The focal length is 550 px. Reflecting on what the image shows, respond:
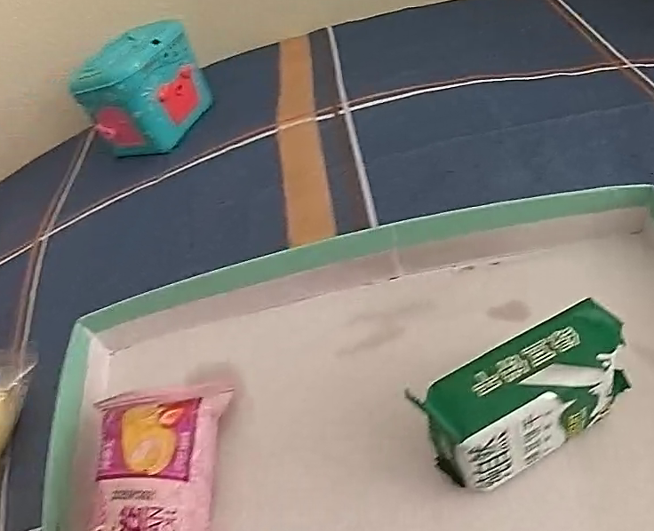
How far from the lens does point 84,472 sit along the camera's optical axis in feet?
0.76

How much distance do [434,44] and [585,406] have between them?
0.33 metres

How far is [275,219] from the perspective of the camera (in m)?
0.31

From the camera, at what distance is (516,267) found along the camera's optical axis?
0.24m

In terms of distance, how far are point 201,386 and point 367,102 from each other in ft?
0.73

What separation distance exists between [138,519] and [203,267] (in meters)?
0.15

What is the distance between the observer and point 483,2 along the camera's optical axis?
0.45 m

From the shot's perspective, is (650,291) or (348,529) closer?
(348,529)

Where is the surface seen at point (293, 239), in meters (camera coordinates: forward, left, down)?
(0.297, 0.018, -0.015)

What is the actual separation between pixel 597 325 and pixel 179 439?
0.16 metres

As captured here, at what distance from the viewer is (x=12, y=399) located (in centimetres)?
26.3

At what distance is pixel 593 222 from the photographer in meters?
0.23

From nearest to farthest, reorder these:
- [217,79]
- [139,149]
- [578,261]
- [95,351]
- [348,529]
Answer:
[348,529] → [578,261] → [95,351] → [139,149] → [217,79]

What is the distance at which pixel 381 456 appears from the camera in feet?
0.66

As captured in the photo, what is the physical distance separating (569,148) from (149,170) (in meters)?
0.29

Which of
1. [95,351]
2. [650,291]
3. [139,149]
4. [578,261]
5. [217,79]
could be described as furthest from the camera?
[217,79]

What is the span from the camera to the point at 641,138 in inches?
10.92

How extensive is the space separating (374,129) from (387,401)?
187 millimetres

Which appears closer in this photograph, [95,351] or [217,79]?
[95,351]

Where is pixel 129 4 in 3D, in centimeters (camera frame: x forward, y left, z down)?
(43.8, 18.8, -24.6)

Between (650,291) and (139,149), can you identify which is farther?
(139,149)

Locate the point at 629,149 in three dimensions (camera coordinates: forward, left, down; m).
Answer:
(0.273, -0.166, -0.075)

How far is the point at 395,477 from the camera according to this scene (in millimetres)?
193
